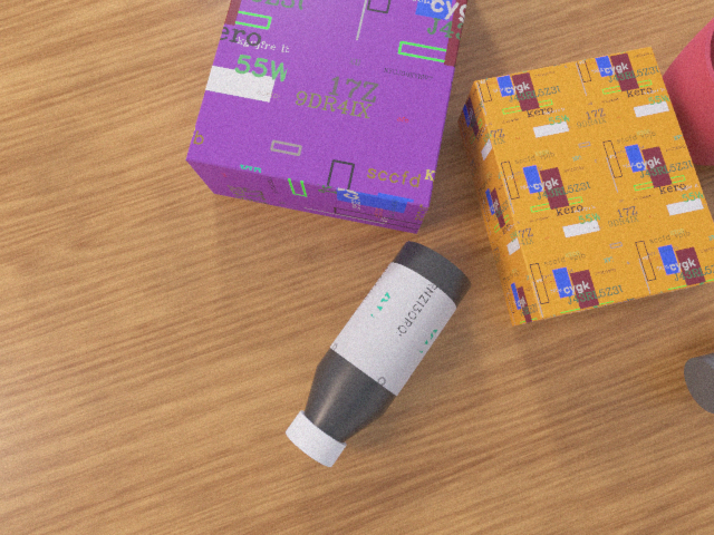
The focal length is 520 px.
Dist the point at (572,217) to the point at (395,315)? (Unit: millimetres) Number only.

105

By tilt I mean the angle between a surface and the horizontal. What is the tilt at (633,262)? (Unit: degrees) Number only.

0

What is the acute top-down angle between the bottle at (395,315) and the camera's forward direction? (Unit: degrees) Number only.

35

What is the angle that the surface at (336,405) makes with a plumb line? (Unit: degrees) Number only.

69

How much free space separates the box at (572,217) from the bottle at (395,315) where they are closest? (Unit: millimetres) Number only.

24

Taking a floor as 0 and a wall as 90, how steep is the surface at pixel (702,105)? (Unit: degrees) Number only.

89

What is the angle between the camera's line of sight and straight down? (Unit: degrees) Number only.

11

